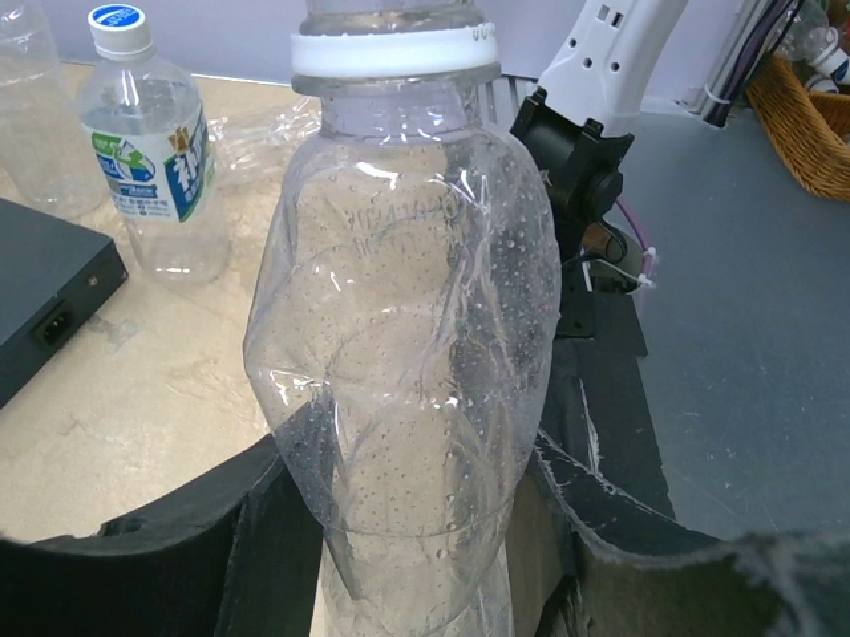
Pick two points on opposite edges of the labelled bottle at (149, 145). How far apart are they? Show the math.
Real size ≈ 7.0 cm
Edge pixels: (99, 164), (205, 125)
Size in the image = √((205 − 99)² + (164 − 125)²) = 113 px
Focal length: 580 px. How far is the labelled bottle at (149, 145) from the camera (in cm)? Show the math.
Depth = focal length × real size / size in the image = 580 × 7.0 / 113 = 35.9 cm
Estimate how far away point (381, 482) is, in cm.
8.9
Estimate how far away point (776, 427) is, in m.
0.447
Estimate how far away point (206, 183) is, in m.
0.406
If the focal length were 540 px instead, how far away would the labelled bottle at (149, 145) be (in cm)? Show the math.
Depth = focal length × real size / size in the image = 540 × 7.0 / 113 = 33.5 cm
